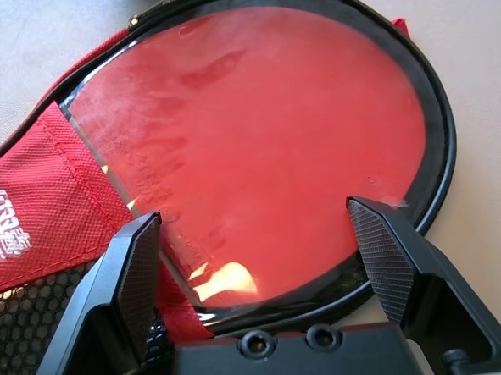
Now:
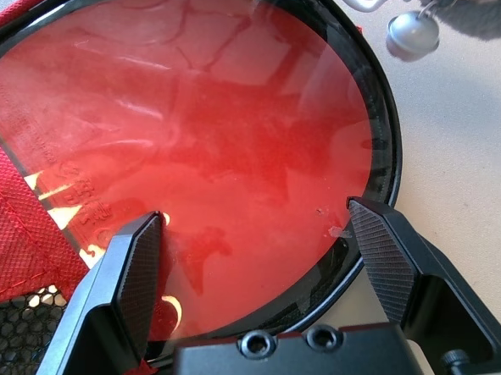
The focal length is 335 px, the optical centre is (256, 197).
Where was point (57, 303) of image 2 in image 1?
hidden
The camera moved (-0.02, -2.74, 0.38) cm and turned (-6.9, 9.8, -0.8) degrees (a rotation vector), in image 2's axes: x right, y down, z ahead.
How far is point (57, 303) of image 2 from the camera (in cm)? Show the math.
In image 1: hidden, so can't triangulate
Estimated depth: about 10.4 cm
